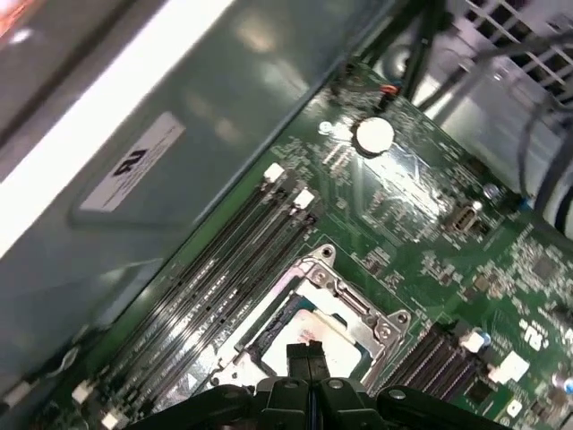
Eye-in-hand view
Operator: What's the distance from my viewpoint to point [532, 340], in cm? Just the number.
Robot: 19.9
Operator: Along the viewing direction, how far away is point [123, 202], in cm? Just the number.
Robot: 9.8
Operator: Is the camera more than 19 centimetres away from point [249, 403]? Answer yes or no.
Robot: no
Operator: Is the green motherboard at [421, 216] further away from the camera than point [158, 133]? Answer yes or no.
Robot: yes
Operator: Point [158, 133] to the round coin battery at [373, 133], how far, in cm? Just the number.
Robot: 13.7
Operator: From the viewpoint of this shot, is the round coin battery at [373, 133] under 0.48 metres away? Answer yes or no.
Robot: yes
